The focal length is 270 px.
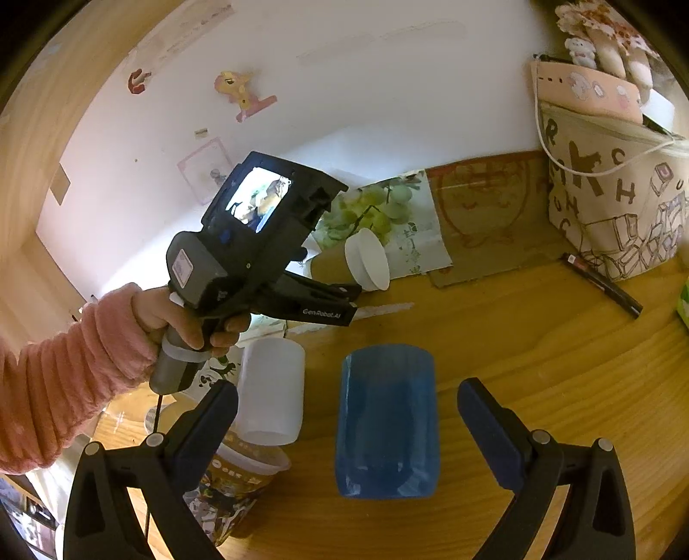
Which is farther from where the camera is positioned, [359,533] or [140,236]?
[140,236]

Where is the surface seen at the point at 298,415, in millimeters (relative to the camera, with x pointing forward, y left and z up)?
(206, 42, -92)

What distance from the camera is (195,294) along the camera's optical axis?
0.14 meters

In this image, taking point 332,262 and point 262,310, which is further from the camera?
point 332,262

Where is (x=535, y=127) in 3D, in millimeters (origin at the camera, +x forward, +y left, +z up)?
(197, -215, 205)

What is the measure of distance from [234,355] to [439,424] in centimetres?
22.1

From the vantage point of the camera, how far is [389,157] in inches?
9.93

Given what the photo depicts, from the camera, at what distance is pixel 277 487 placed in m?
0.18

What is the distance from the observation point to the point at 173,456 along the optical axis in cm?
5.8

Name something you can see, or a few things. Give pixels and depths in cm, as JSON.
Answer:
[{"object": "blue cup", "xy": [387, 422], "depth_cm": 14.3}]

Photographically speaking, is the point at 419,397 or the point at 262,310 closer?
the point at 419,397

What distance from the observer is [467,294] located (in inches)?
9.98

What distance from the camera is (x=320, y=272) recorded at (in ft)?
0.94

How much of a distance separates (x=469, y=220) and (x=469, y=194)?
0.117ft

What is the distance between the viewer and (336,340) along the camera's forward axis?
0.924ft

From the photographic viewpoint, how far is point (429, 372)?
0.17m

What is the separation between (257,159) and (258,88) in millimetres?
109

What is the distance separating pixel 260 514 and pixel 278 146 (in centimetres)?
36.3
